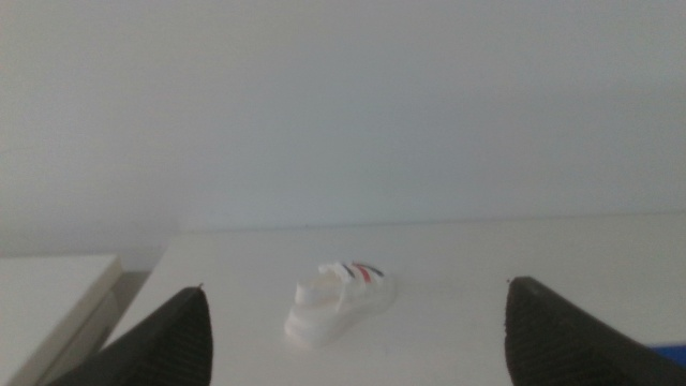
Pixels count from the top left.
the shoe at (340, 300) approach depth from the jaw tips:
318 millimetres
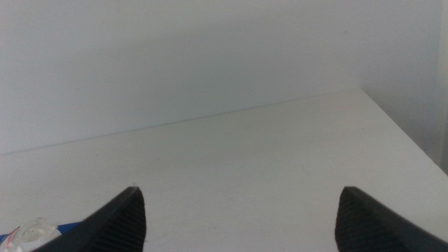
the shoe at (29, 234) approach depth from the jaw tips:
214 millimetres
